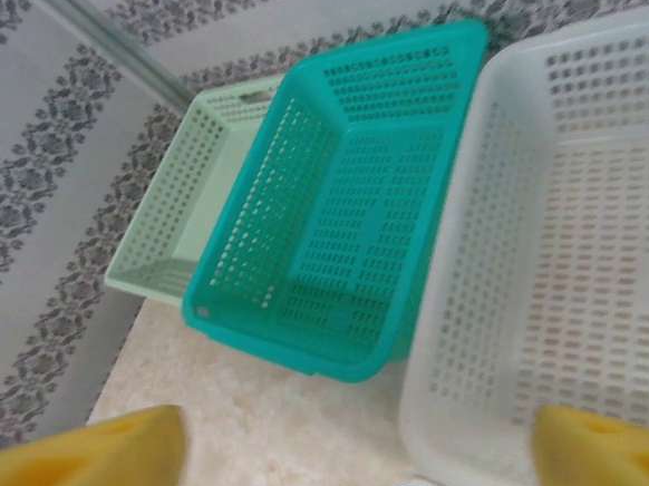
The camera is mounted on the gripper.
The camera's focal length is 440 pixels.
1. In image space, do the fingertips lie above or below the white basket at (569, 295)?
Below.
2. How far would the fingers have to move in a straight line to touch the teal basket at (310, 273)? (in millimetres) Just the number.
438
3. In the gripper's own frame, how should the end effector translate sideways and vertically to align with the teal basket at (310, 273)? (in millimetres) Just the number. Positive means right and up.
(-55, -170)
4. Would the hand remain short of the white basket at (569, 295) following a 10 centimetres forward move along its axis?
Yes.
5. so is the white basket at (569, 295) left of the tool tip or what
No.
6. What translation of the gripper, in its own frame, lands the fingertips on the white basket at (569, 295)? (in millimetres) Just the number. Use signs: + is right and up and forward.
(175, -110, 242)
